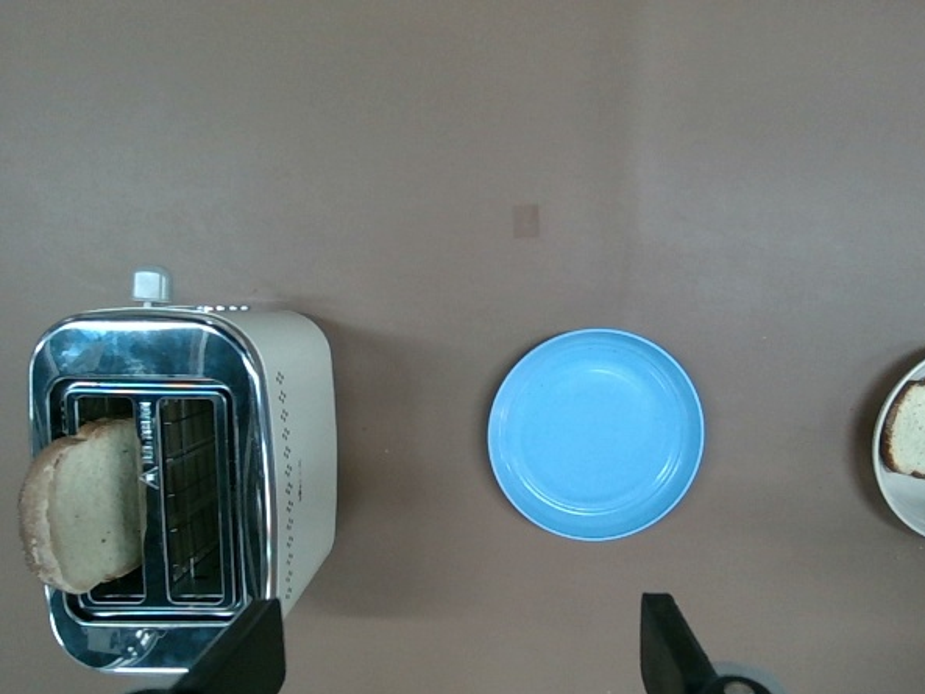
Tapping the toaster on its right edge sends it which way, away from the centre or toward the centre of the image?
away from the centre
If the toaster must leave the photo by the nearest side, which way does it travel, left or right?
left
